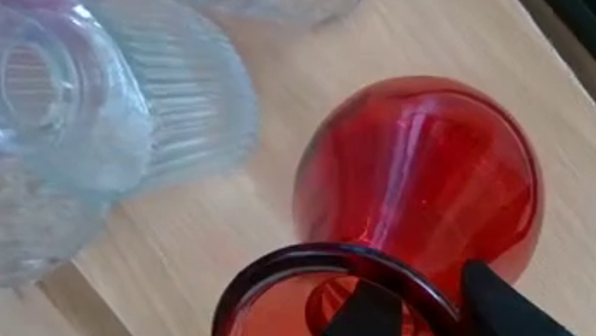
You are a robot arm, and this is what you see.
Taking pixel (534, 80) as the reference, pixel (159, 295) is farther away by 5.8 cm.
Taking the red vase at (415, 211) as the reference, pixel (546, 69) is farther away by 6.3 cm.
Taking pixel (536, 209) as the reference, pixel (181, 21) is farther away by 3.8 cm.
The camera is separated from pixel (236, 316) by 10.2 cm.
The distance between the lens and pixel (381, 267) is 9.1 cm.
